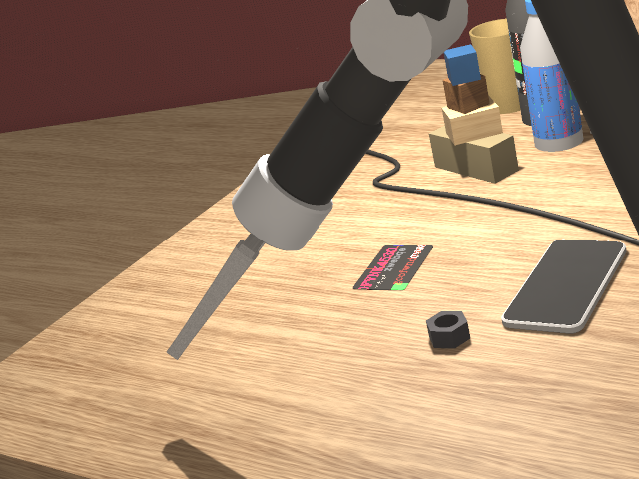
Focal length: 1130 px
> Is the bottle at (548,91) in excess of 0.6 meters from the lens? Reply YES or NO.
YES
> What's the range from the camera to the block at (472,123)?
About 1.21 meters.
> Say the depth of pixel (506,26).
1.39 meters from the camera.
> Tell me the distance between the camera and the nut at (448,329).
It's about 0.93 meters away.
